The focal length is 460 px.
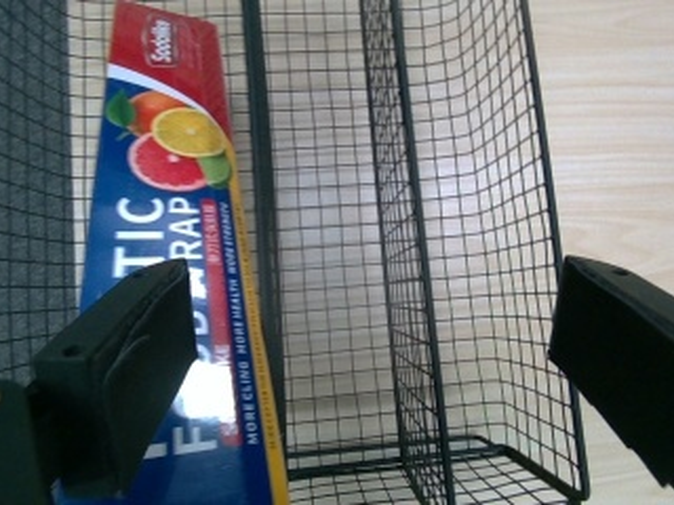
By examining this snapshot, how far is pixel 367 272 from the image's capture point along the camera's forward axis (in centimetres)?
32.1

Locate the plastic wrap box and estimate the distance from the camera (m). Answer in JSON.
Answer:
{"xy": [182, 243], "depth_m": 0.146}

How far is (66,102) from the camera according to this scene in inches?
12.35

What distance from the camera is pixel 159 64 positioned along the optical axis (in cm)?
19.9

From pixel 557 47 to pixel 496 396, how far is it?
268mm

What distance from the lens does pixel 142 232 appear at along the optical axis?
0.473 ft

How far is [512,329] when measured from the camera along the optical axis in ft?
1.073

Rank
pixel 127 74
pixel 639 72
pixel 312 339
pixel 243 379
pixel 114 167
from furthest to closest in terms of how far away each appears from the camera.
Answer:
pixel 639 72 → pixel 312 339 → pixel 127 74 → pixel 114 167 → pixel 243 379

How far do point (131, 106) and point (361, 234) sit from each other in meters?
0.181

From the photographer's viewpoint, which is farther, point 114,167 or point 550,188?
point 550,188

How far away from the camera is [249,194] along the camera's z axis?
1.028 ft

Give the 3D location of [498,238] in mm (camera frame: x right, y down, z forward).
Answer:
(116, -10, 333)

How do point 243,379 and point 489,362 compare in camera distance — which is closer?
point 243,379

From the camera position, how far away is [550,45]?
35.3 centimetres

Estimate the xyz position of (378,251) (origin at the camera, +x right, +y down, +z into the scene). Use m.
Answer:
(0.029, -0.001, 0.324)

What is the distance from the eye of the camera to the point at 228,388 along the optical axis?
4.83 inches

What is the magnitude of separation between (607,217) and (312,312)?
23.0 centimetres

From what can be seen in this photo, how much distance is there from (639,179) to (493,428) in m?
0.216
